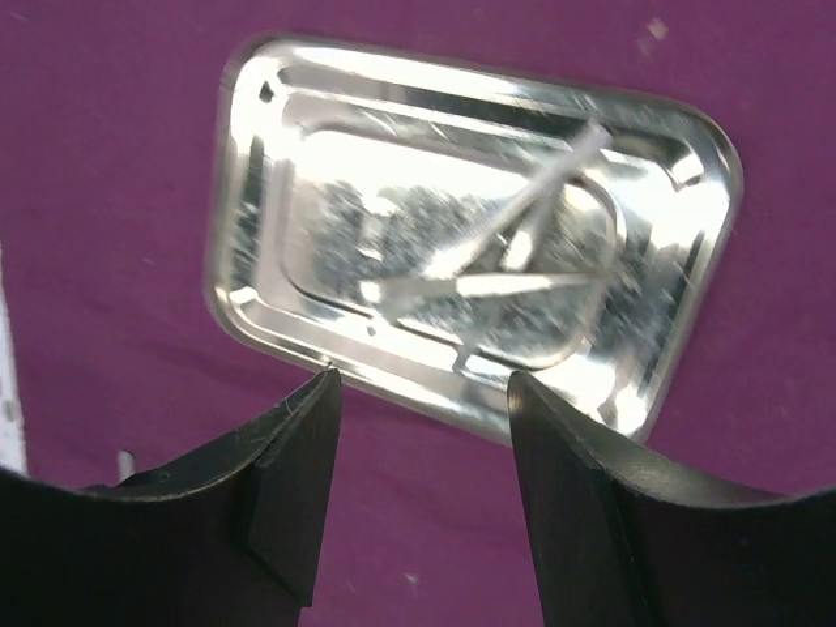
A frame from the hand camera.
**how wide the steel tray is? Roughly is fine. Reply in plain English.**
It's about 0.17 m across.

**Let me know the length of the steel tray. Roughly is fine. Reply in plain English.**
It measures roughly 0.25 m.

**Report the depth value at the steel tray. Roughly is fine. Reply in plain English.**
Close to 0.25 m.

